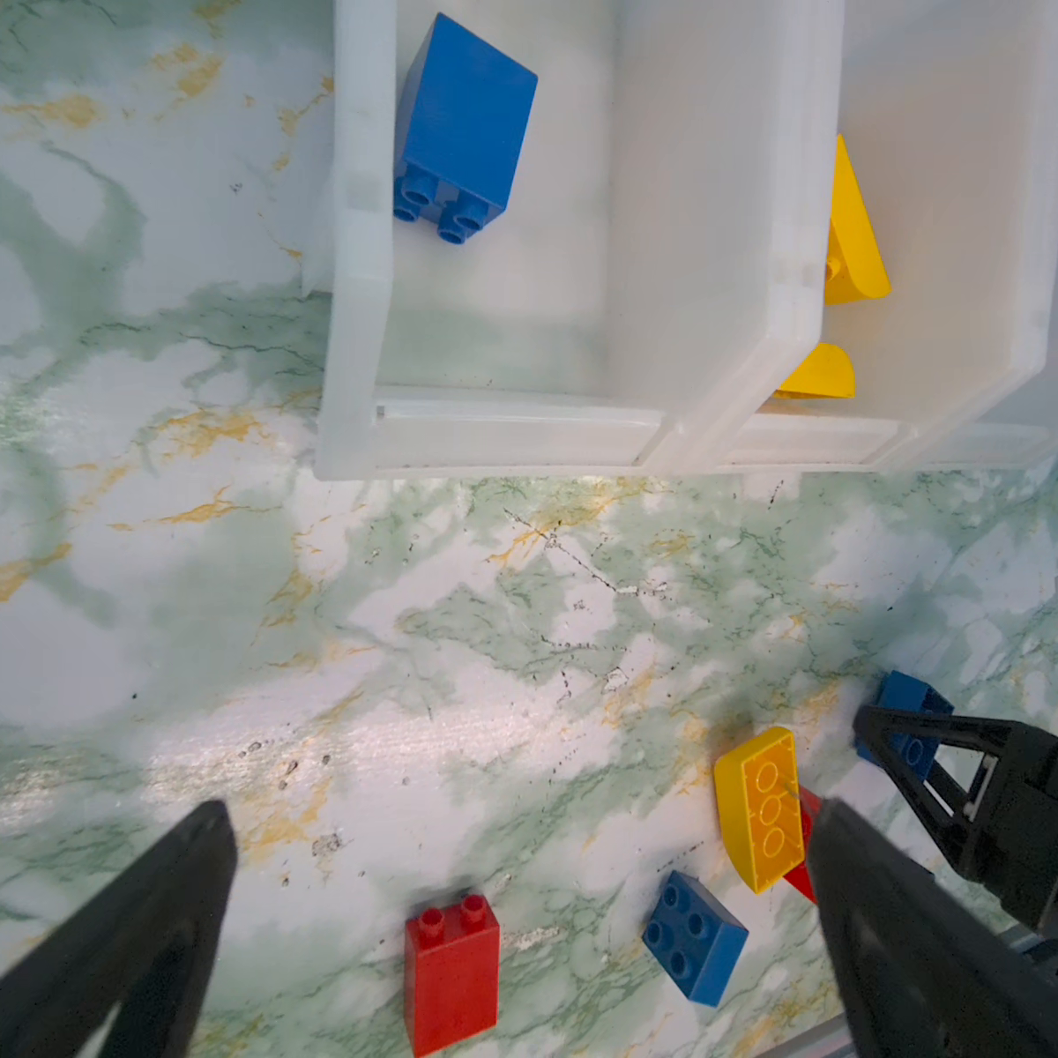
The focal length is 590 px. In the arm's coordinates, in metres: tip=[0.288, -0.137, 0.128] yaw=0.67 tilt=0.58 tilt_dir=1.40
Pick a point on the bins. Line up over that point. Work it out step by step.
Bins: at (506, 430)
Where the gripper would land: (356, 622)
Gap right in the picture ~ 0.034 m
Gap up in the picture ~ 0.060 m
Picture right, in the arm's axes = (cos(yaw), sin(yaw)) = (cos(0.67), sin(0.67)) = (0.784, 0.621)
Picture up, in the arm's axes = (-sin(yaw), cos(yaw)) = (-0.621, 0.784)
Move = gap right * picture right + gap up * picture up = 0.034 * (0.784, 0.621) + 0.060 * (-0.621, 0.784) = (-0.011, 0.068) m
Goal = tip + move = (0.288, -0.137) + (-0.011, 0.068) = (0.277, -0.069) m
Length of the move = sqrt((-0.011)**2 + 0.068**2) = 0.069 m
Lined up to begin with (within 0.02 m)? 0.069 >= 0.02, so no
